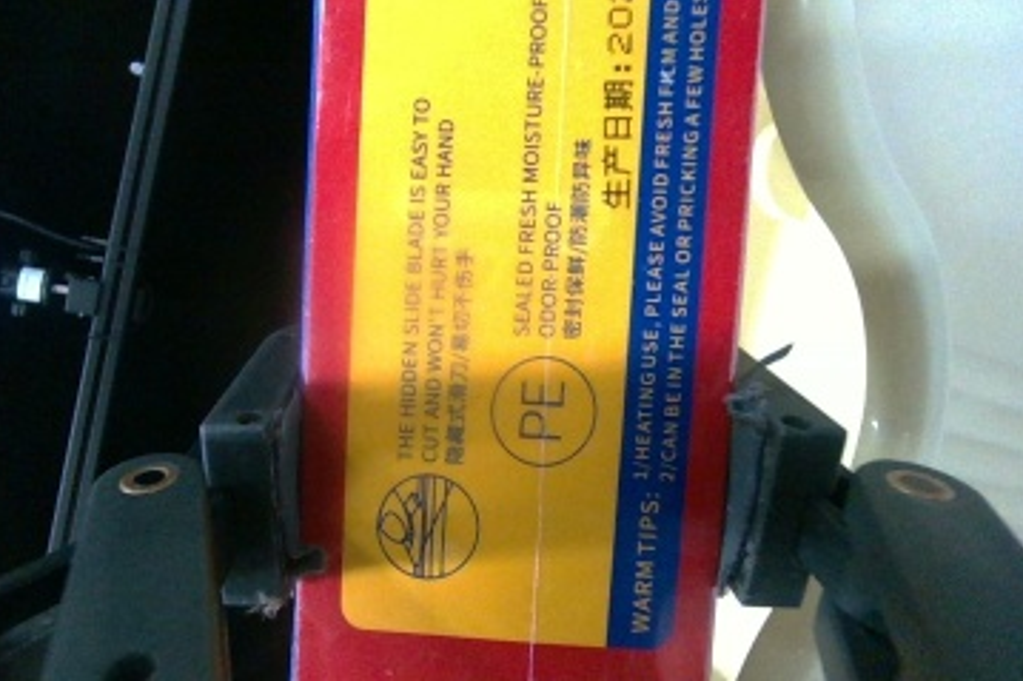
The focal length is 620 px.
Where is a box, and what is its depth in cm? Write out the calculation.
Pixel: (534, 121)
Opposite edges: (307, 330), (734, 344)
Apparent size = √((734 - 307)² + (344 - 330)²) = 427 px
Physical size ≈ 5.4 cm
Distance from the camera = focal length × physical size / apparent size = 620 × 5.4 / 427 = 7.8 cm
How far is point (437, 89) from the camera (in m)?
0.075
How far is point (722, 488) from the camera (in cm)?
7.8
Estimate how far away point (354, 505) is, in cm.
8.1
